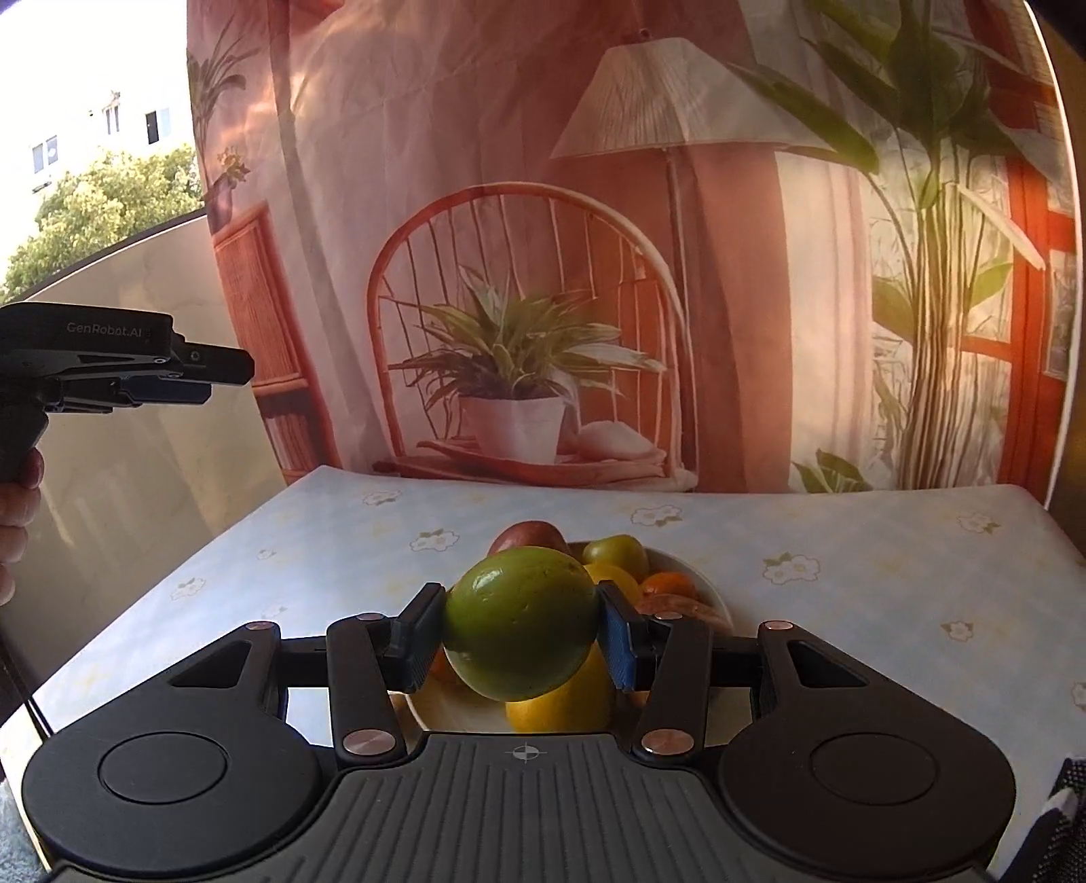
Would it be a mistake to say the yellow lemon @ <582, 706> is farther from the camera than the green fruit @ <522, 611>?
A: no B: yes

A

If the arm drove the camera straight at either of the green fruit @ <522, 611> or the yellow lemon at the same speed, which would leave more time to stop before impact?
A: the green fruit B: the yellow lemon

B

